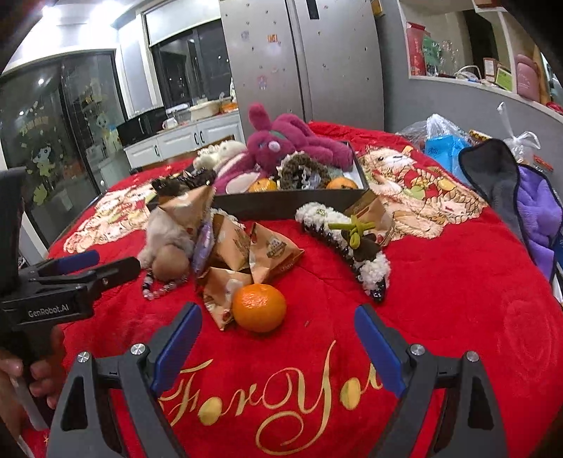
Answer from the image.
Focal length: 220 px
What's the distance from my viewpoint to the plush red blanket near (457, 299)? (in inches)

It's roughly 5.3 inches from the lens.

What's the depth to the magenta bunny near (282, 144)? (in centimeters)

That's 28.7 centimeters.

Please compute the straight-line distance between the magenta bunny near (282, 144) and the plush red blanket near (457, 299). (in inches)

roughly 11.3 inches

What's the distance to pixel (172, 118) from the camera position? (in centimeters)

It's about 161.4 centimeters away.

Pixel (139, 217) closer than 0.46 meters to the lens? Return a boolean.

true

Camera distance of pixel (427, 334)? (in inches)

I'd estimate 4.8 inches.

